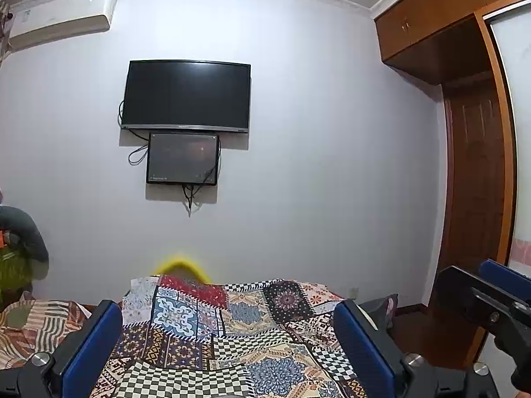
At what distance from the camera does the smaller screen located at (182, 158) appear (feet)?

4.7ft

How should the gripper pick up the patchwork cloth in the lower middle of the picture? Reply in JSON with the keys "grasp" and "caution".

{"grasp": "Pinch a raised fold or a loose edge of the cloth and lift it slowly", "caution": "Avoid snagging or dragging anything that may be under the cloth"}

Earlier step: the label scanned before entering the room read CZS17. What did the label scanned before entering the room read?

The label read CZS17.

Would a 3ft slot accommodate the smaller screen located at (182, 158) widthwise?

Yes

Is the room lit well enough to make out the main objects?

Yes, the room is lit well enough for the main objects to be seen clearly.

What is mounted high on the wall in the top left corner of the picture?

A white air conditioner

